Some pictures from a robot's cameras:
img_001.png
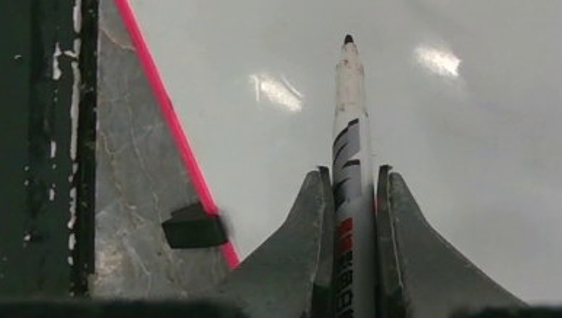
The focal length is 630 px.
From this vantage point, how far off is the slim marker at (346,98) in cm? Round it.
17 cm.
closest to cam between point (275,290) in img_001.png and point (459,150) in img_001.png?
Point (275,290) in img_001.png.
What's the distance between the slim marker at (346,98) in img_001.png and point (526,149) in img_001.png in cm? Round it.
8 cm.
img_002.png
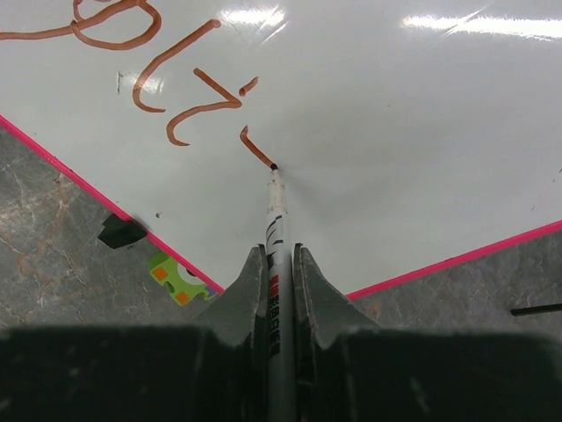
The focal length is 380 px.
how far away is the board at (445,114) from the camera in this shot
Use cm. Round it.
15 cm.
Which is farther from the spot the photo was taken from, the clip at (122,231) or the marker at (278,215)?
The clip.
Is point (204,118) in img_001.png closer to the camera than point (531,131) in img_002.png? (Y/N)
N.
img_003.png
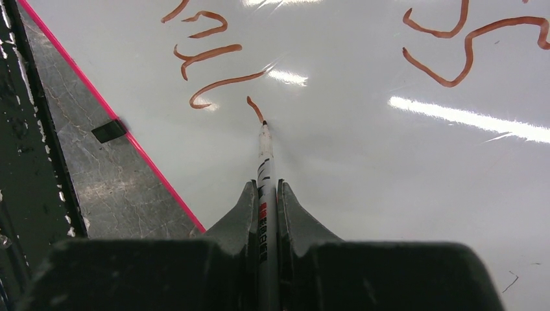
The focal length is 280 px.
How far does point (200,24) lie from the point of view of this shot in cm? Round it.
17 cm.
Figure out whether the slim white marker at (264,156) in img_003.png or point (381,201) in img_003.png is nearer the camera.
The slim white marker at (264,156) in img_003.png.
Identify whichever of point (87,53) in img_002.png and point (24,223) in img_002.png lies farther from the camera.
Point (24,223) in img_002.png.
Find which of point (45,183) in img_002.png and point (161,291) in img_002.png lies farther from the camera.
Point (161,291) in img_002.png.
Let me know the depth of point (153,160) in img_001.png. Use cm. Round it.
30 cm.
